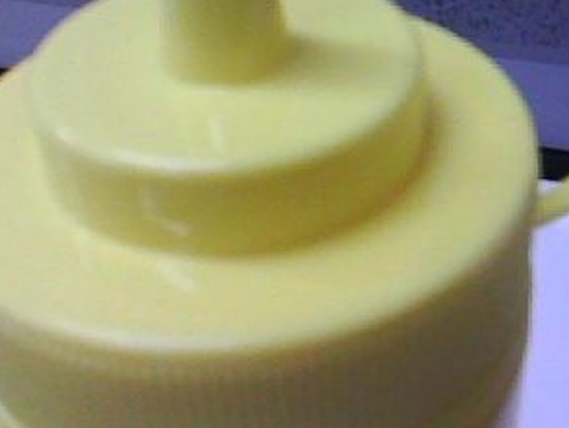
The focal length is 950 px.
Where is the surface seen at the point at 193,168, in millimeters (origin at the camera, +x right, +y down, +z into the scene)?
(-7, -4, 74)

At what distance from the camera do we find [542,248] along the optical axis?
0.318m

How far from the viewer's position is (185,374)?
6.8 cm

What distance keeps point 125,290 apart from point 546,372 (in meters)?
0.227

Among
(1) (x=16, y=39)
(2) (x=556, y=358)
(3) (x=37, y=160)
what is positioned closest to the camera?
(3) (x=37, y=160)

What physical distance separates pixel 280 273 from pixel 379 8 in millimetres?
35

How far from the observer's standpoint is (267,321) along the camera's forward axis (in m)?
0.068

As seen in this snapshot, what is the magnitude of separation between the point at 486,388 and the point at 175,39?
0.045 m

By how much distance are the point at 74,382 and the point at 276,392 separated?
16 mm

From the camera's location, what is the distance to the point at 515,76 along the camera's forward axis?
338 mm

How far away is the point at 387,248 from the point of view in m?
0.073

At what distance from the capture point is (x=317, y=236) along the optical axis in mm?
75

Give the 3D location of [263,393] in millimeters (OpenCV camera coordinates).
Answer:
(-2, 13, 69)

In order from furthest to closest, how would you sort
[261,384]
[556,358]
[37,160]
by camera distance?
1. [556,358]
2. [37,160]
3. [261,384]

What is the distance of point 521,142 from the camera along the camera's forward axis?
84mm

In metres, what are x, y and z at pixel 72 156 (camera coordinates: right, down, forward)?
(-0.017, -0.005, 0.080)

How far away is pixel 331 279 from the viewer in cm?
7.0

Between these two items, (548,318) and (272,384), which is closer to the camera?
(272,384)

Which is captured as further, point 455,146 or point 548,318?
point 548,318

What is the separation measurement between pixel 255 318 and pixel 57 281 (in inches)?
0.72

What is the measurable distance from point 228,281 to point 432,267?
0.015 metres

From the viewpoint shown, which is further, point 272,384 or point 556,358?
point 556,358

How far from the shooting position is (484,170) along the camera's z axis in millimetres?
80
